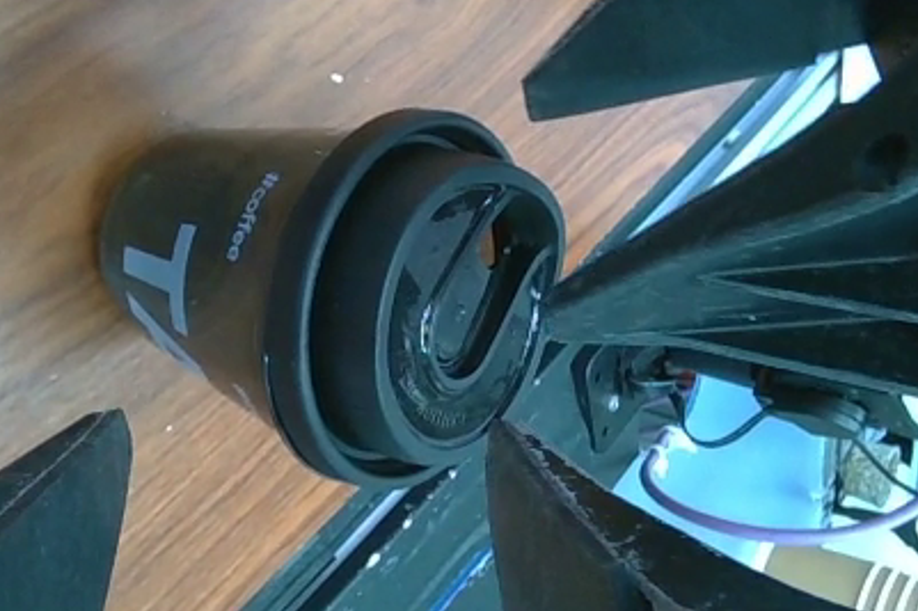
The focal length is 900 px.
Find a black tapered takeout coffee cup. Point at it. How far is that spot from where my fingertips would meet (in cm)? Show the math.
Where the fingertips would meet: at (304, 431), depth ~ 14.8 cm
Black tapered takeout coffee cup: at (351, 282), depth ~ 18.0 cm
Ahead = object depth - fingertip depth = 18.0 - 14.8 = 3.2 cm
Right of the fingertips ~ 0.8 cm
Down from the fingertips ~ -2.5 cm
Straight-line distance = sqrt(ahead**2 + right**2 + down**2) = sqrt(3.2**2 + 0.8**2 + (-2.5)**2) = 4.1 cm
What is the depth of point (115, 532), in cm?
14.1
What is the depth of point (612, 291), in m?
0.174
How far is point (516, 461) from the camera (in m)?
0.123
